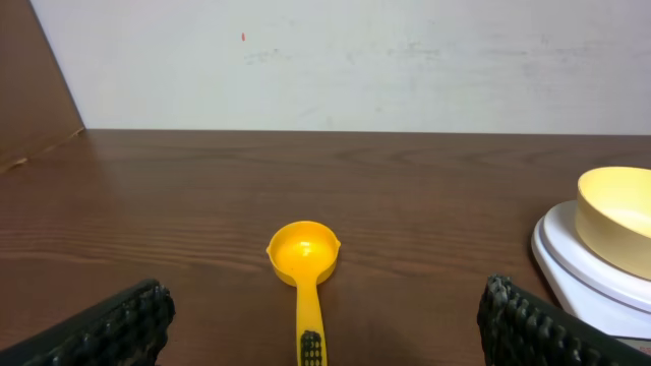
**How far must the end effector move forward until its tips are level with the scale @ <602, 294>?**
12.5 cm

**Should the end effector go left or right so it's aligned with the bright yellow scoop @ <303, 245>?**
left

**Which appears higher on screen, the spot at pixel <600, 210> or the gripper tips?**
the spot at pixel <600, 210>

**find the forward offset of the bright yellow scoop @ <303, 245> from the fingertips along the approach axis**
19.9 cm

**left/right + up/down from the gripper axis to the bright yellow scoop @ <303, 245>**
2.5 cm left / 12.9 cm down

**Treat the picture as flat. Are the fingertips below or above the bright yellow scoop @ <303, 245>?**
below

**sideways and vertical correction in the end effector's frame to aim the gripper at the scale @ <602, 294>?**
21.9 cm right / 12.2 cm down

